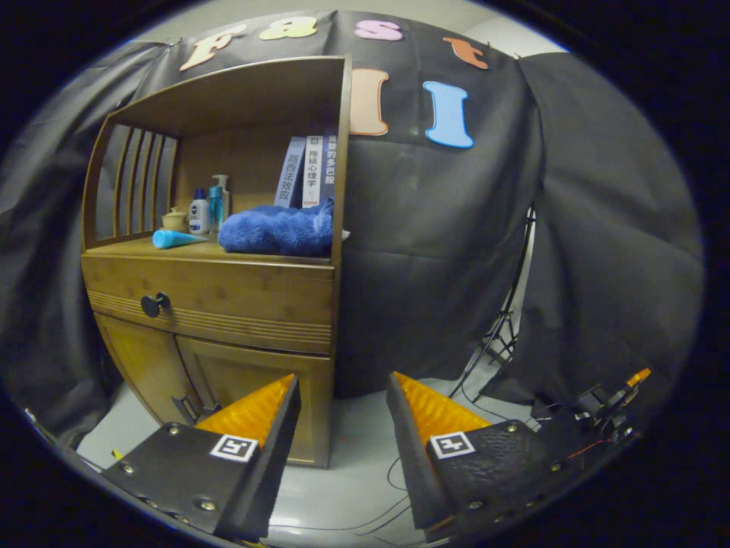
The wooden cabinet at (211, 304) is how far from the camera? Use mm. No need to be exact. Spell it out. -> Three hundred ten millimetres
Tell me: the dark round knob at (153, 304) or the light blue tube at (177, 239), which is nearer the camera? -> The dark round knob
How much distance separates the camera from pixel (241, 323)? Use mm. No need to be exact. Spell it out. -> Three hundred twenty-two millimetres
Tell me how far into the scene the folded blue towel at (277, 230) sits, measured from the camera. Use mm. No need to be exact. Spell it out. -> Two hundred ninety-eight millimetres
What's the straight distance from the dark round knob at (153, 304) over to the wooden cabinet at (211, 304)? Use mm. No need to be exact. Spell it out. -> One hundred one millimetres
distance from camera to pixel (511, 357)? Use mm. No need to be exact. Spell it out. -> Nine hundred ten millimetres
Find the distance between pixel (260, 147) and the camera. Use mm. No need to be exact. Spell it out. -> Five hundred seventy-six millimetres
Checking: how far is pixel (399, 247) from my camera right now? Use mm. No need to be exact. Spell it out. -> Seven hundred thirty-two millimetres
